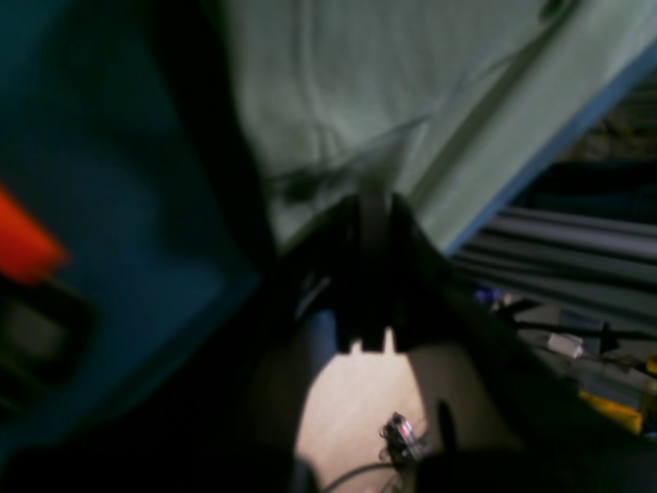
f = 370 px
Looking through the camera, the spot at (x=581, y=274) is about 0.268 m away.
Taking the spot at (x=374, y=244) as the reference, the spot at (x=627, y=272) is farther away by 0.145 m.
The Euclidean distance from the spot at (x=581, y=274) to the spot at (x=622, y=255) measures 0.031 m.
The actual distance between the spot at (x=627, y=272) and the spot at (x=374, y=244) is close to 0.250 m.
